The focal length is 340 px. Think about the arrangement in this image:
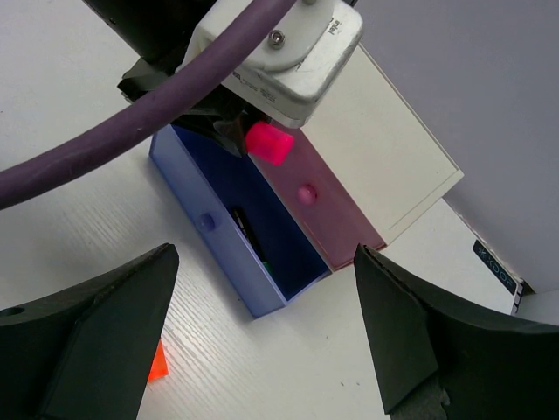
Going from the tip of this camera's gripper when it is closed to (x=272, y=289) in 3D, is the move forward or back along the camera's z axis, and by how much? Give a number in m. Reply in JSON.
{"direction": "forward", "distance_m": 0.163}

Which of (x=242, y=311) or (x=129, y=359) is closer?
(x=129, y=359)

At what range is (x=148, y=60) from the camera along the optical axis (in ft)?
0.58

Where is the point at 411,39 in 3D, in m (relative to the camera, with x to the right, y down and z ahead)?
(0.218, -0.288, 0.558)

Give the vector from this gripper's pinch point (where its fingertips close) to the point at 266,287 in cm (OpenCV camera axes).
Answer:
(-0.6, 5.0, 16.8)

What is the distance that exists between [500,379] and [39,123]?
0.43 metres

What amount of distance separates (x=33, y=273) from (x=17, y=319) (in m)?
0.28

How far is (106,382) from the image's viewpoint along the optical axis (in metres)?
0.09

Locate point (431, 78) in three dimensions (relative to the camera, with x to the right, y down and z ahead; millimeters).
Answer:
(256, -230, 570)

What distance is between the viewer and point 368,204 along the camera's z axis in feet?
0.95

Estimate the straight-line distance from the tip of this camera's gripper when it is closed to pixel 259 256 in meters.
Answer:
0.24

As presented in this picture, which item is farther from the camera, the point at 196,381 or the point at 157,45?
the point at 196,381

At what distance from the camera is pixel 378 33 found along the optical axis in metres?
0.59

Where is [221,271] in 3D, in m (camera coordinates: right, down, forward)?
(-0.064, 0.062, 0.375)

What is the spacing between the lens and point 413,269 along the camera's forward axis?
0.51 metres

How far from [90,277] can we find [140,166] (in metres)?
0.13

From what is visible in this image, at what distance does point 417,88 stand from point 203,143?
1.301 ft

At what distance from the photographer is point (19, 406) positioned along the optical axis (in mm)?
65

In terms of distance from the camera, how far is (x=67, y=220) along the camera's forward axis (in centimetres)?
32.8

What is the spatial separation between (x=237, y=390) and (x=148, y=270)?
0.850 ft

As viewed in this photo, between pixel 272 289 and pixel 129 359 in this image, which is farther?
pixel 272 289

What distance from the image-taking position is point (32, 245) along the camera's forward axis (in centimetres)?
30.5

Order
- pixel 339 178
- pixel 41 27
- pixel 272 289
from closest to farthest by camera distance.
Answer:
pixel 339 178
pixel 272 289
pixel 41 27

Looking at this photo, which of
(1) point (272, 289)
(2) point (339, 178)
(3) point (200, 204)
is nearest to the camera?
(2) point (339, 178)

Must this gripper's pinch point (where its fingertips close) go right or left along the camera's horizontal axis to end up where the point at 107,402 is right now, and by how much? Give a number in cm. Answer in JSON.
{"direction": "left", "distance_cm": 4.0}

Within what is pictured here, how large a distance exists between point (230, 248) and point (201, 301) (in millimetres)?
64

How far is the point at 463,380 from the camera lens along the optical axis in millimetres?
64
